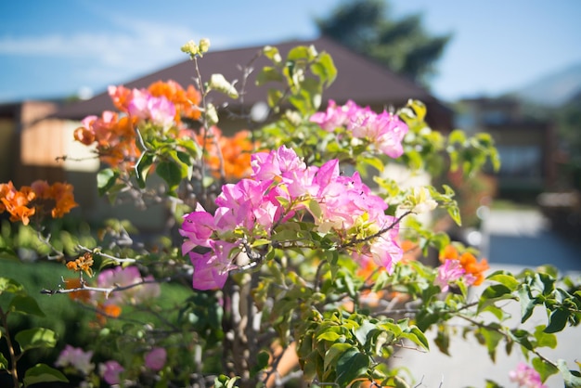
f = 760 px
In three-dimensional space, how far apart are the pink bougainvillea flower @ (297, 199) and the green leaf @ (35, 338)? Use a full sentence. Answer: The 3D distance between the pink bougainvillea flower @ (297, 199) and the green leaf @ (35, 338) comes to 39.1 cm.
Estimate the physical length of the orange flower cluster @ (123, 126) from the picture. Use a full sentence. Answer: Based on the photo, the length of the orange flower cluster @ (123, 126) is estimated at 15.6 cm.
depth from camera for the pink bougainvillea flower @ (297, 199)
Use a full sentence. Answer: The camera is separated from the pink bougainvillea flower @ (297, 199) by 74.6 cm.
